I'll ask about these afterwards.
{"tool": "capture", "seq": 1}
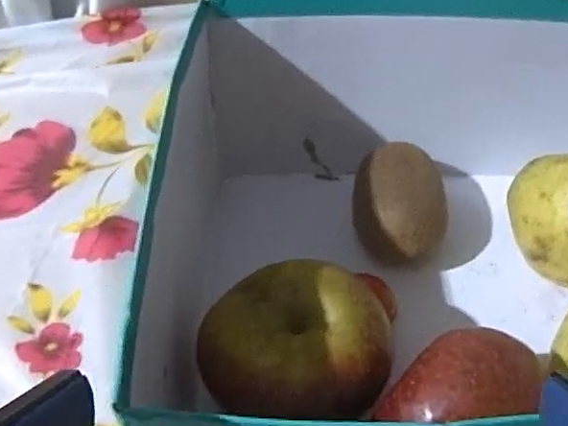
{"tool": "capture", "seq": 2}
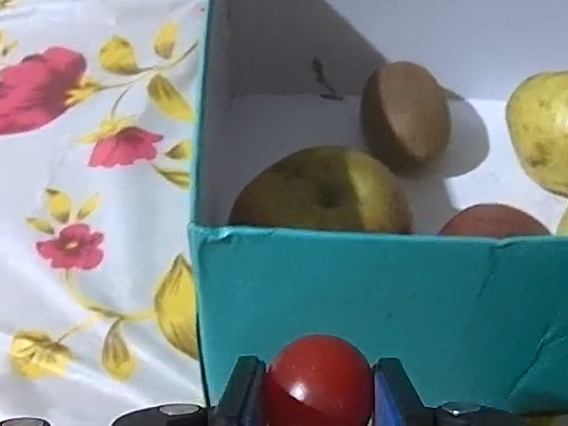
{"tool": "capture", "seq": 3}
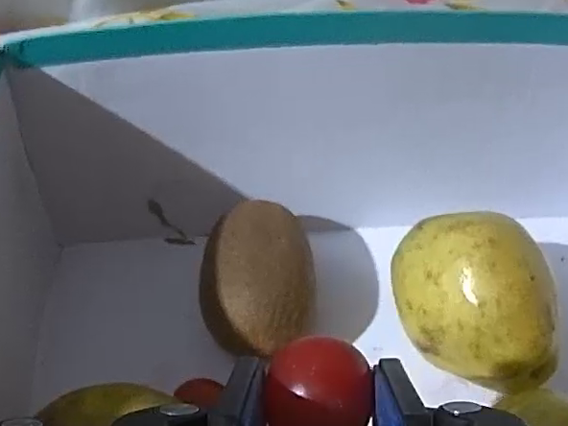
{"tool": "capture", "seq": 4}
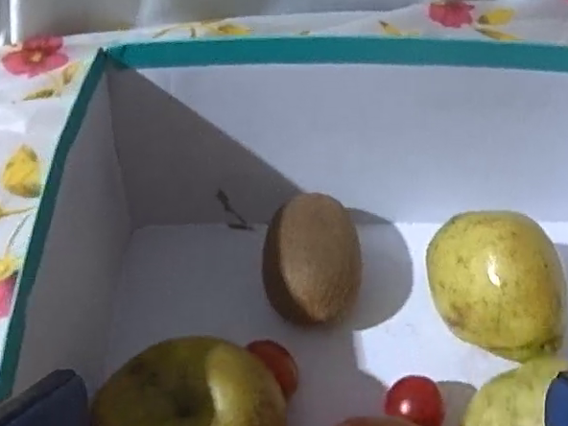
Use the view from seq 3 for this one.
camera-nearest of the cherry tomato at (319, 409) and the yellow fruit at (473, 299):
the cherry tomato
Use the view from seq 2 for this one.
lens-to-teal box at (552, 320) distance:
20.5 centimetres
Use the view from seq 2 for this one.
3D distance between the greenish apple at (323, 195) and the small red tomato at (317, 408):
13.2 centimetres
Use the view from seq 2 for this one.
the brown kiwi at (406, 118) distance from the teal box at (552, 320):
15.1 centimetres
